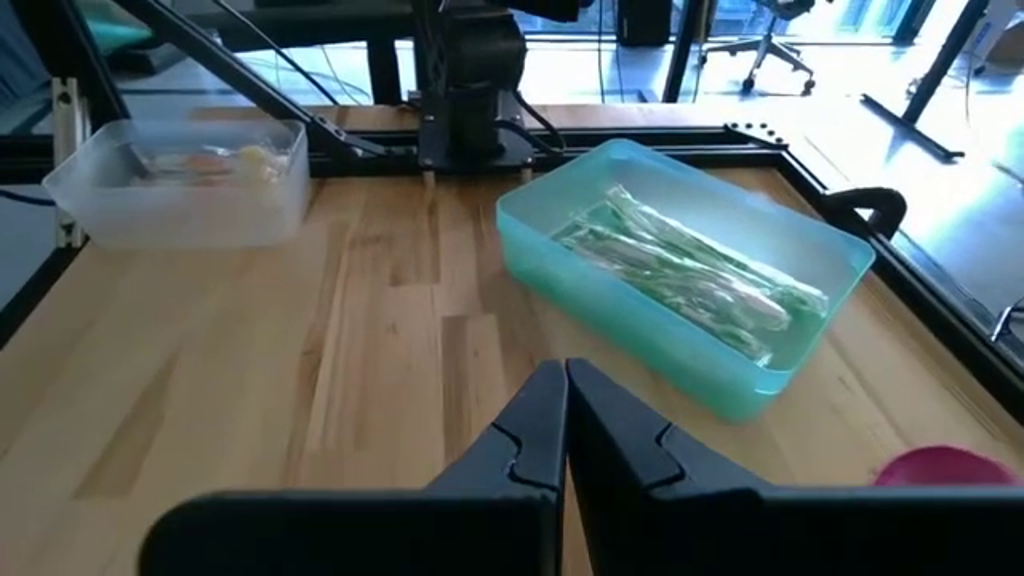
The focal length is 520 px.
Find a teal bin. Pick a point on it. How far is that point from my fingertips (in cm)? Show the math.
Where the fingertips would meet: pixel (573, 376), depth ≈ 10.9 cm
Teal bin: pixel (784, 239), depth ≈ 44.9 cm
Ahead = object depth - fingertip depth = 44.9 - 10.9 = 34.0 cm
Right of the fingertips ≈ 21.7 cm
Down from the fingertips ≈ -6.1 cm
Total distance = sqrt(ahead^2 + right^2 + down^2) = sqrt(34.0^2 + 21.7^2 + (-6.1)^2) = 40.8 cm
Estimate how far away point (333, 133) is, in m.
0.53
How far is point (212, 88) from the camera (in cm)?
255.7
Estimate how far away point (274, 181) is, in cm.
43.1
